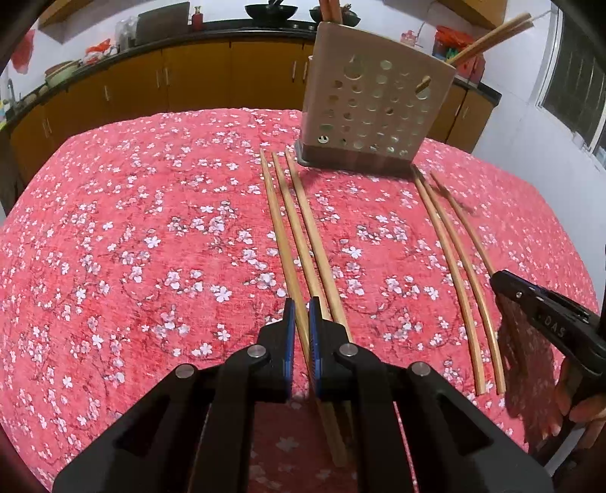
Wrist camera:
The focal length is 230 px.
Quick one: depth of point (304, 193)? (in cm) around 19 cm
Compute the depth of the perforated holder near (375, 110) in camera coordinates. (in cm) around 18 cm
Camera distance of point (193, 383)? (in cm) around 6 cm
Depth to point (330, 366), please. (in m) around 0.07 m
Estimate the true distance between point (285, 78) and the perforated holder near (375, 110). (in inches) around 46 in
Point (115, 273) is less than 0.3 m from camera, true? yep
